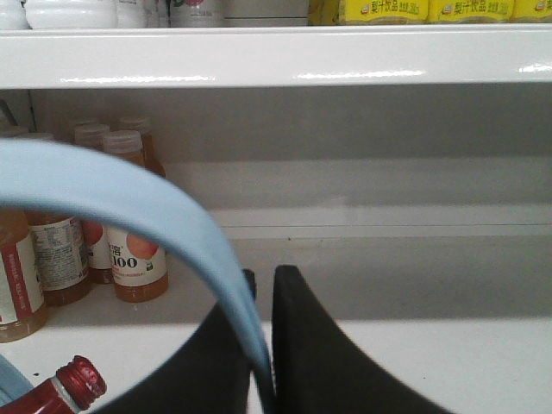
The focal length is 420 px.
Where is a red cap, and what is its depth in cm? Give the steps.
Position in the image: (79, 377)
Edge pixels: (69, 363), (95, 398)
Size in pixels = √((95 − 69)² + (398 − 363)²) = 44 px
Actual size ≈ 3.0 cm
Depth = focal length × actual size / size in pixels = 420 × 3.0 / 44 = 28.6 cm
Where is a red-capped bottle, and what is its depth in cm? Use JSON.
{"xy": [67, 392], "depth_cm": 29.0}
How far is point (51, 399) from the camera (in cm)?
28.9
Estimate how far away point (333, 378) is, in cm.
6.6
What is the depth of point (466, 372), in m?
0.396
